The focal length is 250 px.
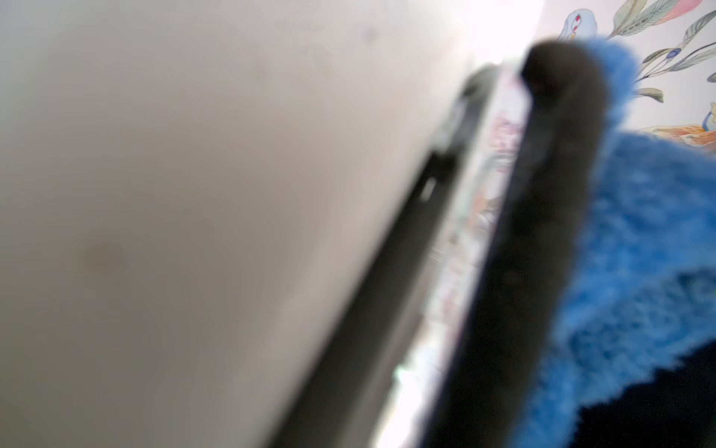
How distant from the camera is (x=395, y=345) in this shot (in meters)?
0.094

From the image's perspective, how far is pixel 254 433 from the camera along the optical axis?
0.064m

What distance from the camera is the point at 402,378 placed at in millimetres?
97

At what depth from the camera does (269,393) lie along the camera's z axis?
3.29 inches

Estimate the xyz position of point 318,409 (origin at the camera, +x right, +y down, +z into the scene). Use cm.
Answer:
(-1.1, 6.1, 8.5)

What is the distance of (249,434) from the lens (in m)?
0.064

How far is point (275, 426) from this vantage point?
64 millimetres

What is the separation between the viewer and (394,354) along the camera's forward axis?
0.308 ft

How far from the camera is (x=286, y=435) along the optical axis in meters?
0.073

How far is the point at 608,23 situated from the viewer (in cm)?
35.9
